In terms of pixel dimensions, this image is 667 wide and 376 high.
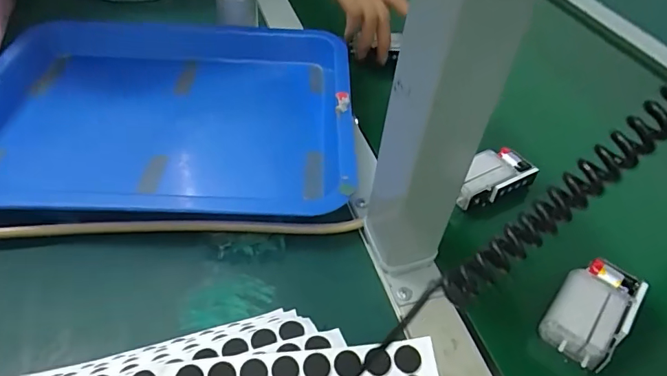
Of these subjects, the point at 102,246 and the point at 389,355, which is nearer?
the point at 389,355

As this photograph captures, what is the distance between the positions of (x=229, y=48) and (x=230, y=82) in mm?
41

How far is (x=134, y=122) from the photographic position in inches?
17.24

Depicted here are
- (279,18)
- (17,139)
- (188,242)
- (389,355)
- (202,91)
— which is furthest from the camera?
(279,18)

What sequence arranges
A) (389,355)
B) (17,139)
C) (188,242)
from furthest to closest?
(17,139), (188,242), (389,355)

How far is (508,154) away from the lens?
40.6 cm

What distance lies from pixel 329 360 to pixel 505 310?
0.60 m

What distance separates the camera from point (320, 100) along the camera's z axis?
46.0cm

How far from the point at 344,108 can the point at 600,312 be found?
247 mm

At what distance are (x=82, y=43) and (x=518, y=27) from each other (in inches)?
17.57

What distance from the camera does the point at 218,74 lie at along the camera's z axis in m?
0.49

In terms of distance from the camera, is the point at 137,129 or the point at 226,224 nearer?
the point at 226,224

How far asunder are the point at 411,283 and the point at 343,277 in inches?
1.89

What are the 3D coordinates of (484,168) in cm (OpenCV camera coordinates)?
(12.7, -1.6, 39.4)

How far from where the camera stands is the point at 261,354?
26.1cm

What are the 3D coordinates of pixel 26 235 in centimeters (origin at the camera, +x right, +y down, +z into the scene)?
(-21.7, 3.3, 33.2)

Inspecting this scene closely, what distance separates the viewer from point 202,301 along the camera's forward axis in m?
0.31

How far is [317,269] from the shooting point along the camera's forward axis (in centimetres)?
33.6

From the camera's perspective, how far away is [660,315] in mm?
689

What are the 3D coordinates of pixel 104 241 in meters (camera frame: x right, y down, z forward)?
(-0.164, 0.038, 0.337)

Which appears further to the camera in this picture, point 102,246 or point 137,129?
point 137,129

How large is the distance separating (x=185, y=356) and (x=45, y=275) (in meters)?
0.13

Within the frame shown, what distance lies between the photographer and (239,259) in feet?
1.11
